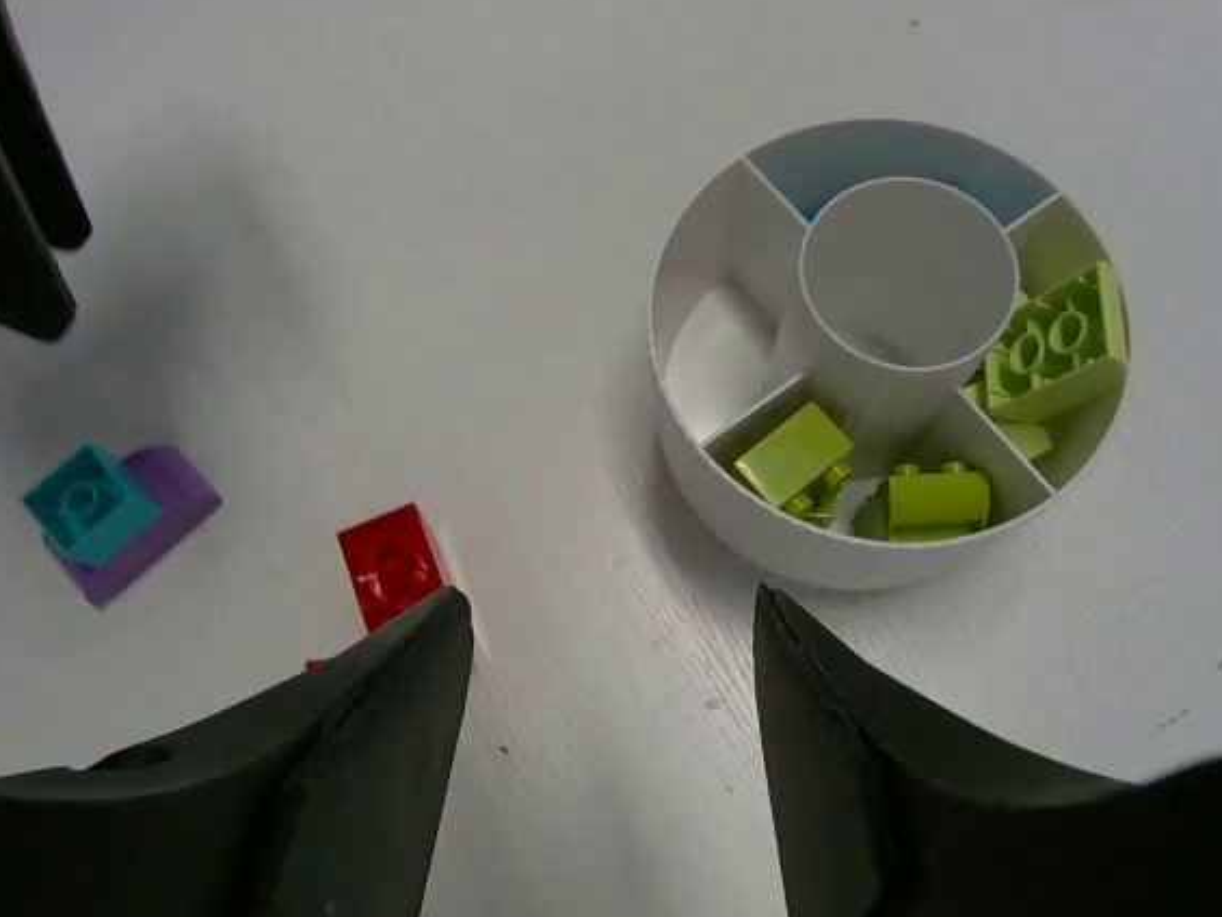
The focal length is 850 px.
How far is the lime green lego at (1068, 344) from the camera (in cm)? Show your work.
True span ≈ 4.6 cm
Endpoints: (985, 386), (1124, 316)
Apparent span = √((1124 - 985)² + (386 - 316)²) = 156 px
Depth = focal length · true span / apparent span = 850 · 4.6 / 156 = 25.1 cm
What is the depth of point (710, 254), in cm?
31.0
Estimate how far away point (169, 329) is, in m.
0.374
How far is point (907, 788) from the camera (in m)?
0.067
